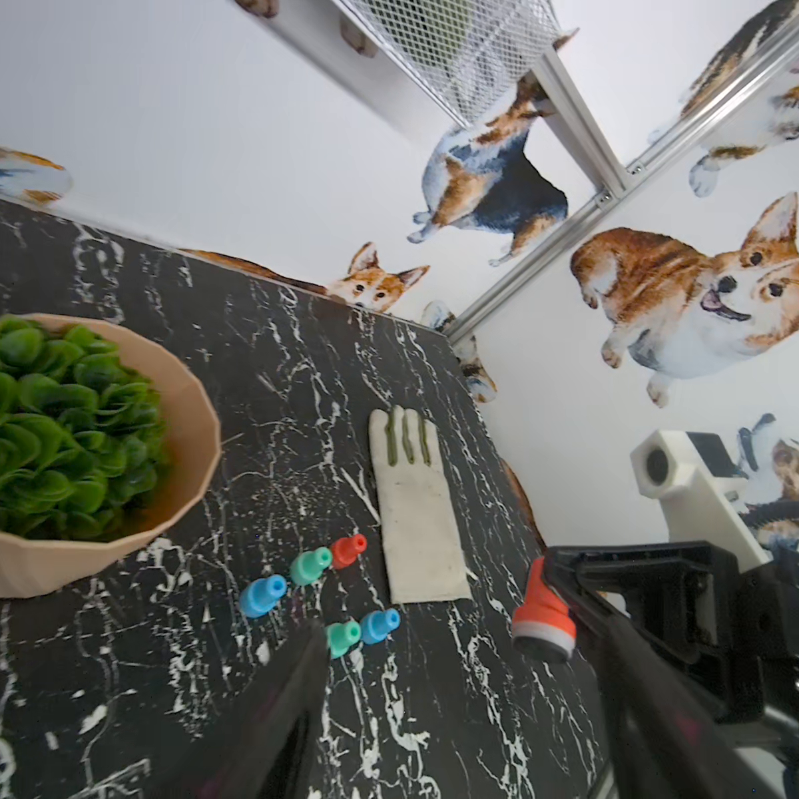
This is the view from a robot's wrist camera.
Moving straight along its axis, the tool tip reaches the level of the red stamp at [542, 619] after 3 inches.
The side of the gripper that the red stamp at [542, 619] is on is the right.
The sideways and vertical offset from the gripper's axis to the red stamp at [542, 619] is 1 inch to the right and 3 inches down.
